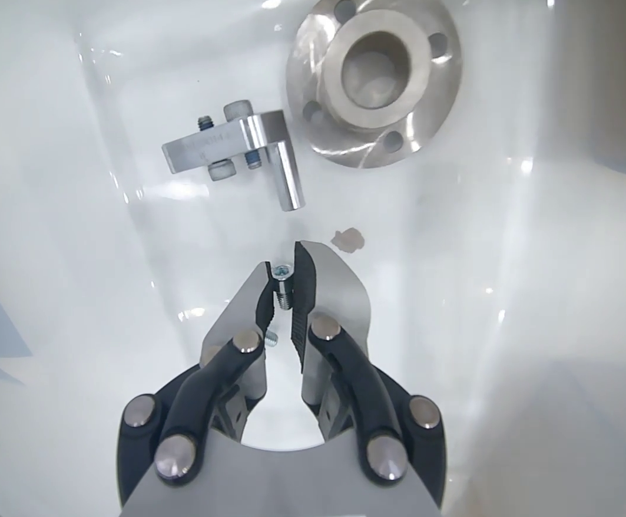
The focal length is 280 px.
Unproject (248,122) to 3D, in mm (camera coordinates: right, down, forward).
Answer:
(-21, -42, 86)

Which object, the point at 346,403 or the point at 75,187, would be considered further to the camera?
the point at 75,187

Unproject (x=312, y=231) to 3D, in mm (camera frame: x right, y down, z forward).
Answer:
(-1, -12, 129)

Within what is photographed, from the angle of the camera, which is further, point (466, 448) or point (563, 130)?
point (466, 448)

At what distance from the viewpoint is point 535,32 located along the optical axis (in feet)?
0.28

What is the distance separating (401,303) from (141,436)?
0.380 ft

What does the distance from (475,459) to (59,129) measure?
0.30 metres

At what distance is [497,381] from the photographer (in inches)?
6.15

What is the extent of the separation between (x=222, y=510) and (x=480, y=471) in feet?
0.63

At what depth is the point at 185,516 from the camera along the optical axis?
0.05 m

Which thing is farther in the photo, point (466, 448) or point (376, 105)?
point (466, 448)

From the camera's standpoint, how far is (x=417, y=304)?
0.14 metres

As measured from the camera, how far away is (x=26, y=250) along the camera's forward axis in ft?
0.50

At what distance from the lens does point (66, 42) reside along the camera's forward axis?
10.0 cm

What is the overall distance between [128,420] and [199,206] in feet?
0.30

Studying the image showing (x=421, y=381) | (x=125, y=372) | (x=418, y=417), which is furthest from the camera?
(x=125, y=372)

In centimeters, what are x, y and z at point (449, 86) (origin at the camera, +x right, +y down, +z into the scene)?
(4.6, -5.8, 9.2)

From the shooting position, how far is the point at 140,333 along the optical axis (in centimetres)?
17.4

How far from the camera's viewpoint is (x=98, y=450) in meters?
0.26

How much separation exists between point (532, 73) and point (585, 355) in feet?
0.45

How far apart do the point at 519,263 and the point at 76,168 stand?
0.21m

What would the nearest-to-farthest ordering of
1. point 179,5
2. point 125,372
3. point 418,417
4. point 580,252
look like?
point 418,417 < point 179,5 < point 580,252 < point 125,372

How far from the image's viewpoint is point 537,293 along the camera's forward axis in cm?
13.0
